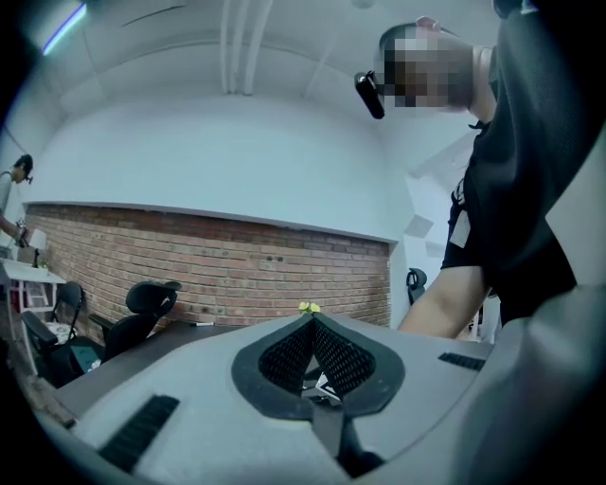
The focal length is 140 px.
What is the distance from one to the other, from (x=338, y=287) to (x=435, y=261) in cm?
154.0

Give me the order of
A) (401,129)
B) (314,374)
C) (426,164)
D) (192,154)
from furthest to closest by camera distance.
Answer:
1. (401,129)
2. (426,164)
3. (192,154)
4. (314,374)

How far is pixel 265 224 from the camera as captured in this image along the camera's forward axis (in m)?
0.938

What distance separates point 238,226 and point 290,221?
1.125 ft

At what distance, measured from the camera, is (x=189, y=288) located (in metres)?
0.693

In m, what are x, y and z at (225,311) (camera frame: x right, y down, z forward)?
(-0.473, 0.413, 0.739)

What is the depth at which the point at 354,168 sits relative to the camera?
1.190m

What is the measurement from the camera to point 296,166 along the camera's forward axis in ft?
3.187

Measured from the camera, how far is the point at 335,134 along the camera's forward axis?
122.9 cm

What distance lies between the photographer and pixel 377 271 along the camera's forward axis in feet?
3.872

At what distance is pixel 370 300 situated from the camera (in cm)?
109.4

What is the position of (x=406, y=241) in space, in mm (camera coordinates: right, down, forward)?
(913, -8, 1133)

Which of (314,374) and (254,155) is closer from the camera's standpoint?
(314,374)

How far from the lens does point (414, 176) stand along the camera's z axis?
47.26 inches

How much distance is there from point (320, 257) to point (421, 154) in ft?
4.564

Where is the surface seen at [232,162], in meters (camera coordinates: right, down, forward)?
(-0.479, -0.524, 0.810)

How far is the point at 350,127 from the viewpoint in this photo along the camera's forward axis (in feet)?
4.484

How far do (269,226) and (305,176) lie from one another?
17.46 inches

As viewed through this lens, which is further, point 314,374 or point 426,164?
point 426,164

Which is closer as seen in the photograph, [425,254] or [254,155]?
[254,155]

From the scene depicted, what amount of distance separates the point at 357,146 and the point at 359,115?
2.205 ft

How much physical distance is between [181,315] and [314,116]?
202.2cm

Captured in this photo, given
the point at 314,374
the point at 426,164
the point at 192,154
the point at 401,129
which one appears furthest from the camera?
the point at 401,129
